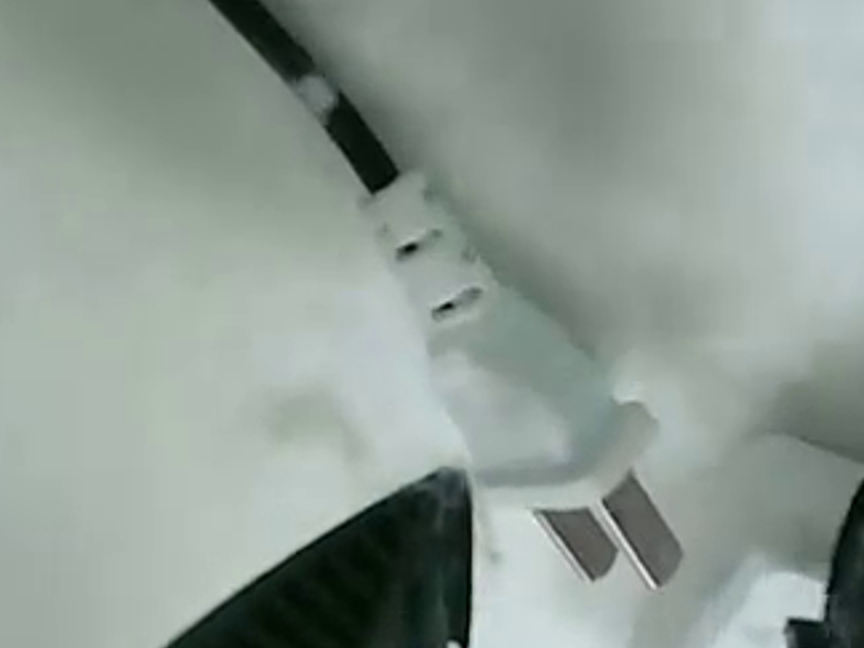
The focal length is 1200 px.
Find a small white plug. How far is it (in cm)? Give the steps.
Pixel: (553, 444)
Edge pixels: (464, 442), (569, 340)
Size in the image = √((569 − 464)² + (442 − 340)²) = 146 px
True size ≈ 1.7 cm
Distance from the camera = focal length × true size ÷ size in the image = 1200 × 1.7 ÷ 146 = 14.0 cm
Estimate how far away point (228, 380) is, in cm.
15.1
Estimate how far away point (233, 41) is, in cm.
12.4
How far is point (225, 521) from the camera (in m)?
0.17
